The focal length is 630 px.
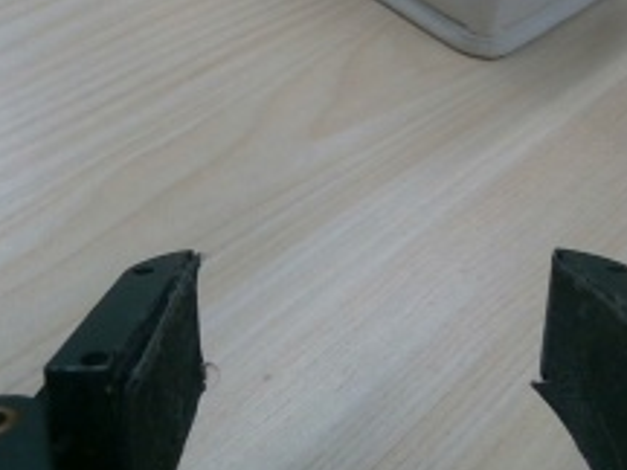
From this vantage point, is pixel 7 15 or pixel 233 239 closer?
pixel 233 239

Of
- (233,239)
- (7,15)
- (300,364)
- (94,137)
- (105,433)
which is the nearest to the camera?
(105,433)

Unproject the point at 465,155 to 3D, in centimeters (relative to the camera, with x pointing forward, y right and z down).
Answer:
(21.3, 5.2, -2.7)

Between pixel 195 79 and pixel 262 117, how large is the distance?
0.03 meters

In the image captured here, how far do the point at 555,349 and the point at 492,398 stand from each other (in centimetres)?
6.0

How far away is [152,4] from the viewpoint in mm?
256

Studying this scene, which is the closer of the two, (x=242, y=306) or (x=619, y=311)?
(x=619, y=311)

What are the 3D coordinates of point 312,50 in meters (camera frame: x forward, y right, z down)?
(0.244, 0.000, -0.071)

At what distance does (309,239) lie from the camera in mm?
186

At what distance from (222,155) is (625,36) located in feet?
0.60

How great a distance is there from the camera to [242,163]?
20.4cm

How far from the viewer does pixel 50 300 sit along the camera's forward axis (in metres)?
0.17

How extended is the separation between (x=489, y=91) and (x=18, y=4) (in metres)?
0.18

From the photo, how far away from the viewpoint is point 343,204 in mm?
196

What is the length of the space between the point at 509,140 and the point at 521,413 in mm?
102

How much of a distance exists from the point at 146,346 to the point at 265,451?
0.08 metres

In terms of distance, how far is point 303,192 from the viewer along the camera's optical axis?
0.20 m

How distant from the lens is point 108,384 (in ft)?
0.22

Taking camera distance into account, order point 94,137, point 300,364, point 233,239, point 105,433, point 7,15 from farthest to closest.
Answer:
point 7,15 > point 94,137 > point 233,239 > point 300,364 > point 105,433

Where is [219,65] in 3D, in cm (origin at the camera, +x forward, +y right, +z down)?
(23.4, -3.5, -6.3)

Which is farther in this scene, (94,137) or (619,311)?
(94,137)

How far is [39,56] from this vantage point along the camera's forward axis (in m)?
0.23

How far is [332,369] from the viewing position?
0.527ft
